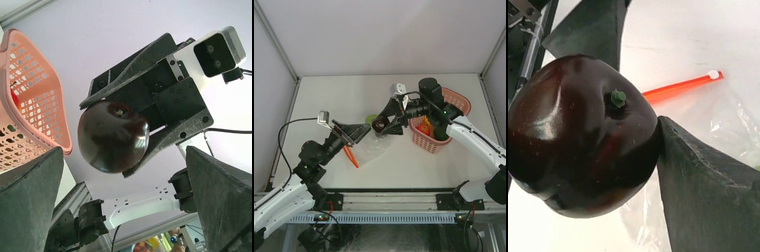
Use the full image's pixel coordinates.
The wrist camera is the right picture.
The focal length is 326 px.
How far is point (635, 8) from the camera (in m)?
0.611
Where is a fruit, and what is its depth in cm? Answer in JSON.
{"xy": [580, 134], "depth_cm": 11.3}
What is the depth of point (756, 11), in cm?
58.5
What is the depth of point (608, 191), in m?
0.119
